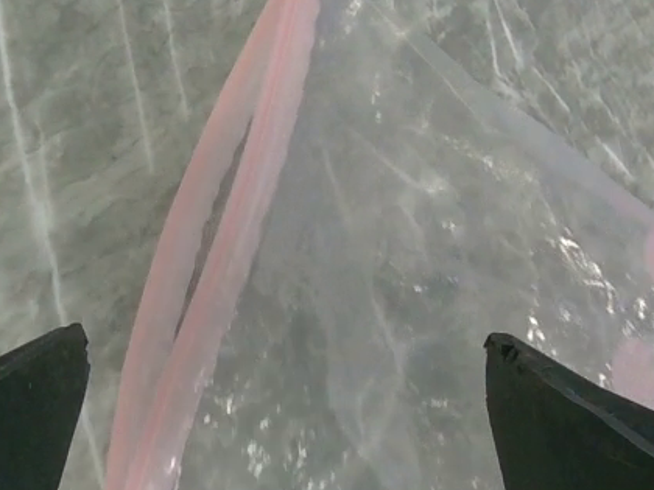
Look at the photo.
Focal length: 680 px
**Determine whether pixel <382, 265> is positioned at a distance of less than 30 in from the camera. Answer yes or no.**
Yes.

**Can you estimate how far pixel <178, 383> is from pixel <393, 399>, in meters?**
approx 0.084 m

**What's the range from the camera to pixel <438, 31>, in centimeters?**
The camera is 30.3 cm from pixel <438, 31>.

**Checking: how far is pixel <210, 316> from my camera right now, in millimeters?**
Maybe 248 mm.

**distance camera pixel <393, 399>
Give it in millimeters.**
About 265 mm.

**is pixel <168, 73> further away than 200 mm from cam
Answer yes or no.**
Yes.

